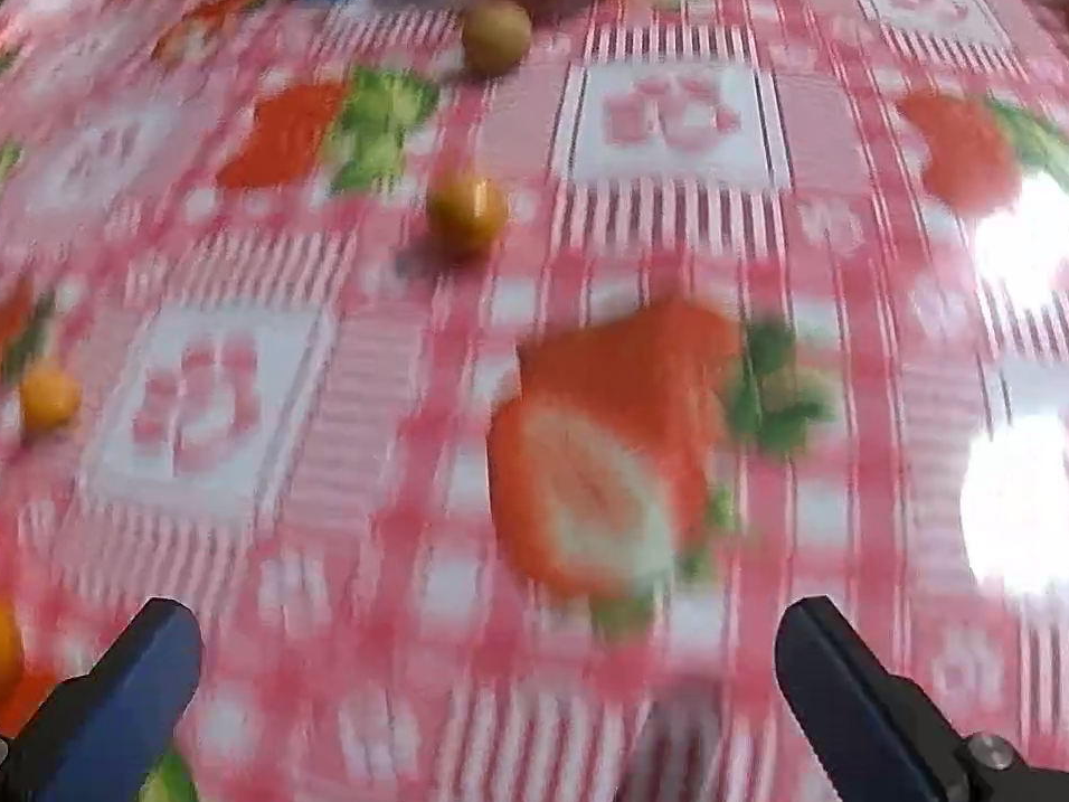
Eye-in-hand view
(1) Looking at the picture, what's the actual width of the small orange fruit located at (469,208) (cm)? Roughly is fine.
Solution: 2 cm
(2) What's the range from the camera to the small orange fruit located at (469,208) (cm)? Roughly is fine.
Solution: 18 cm
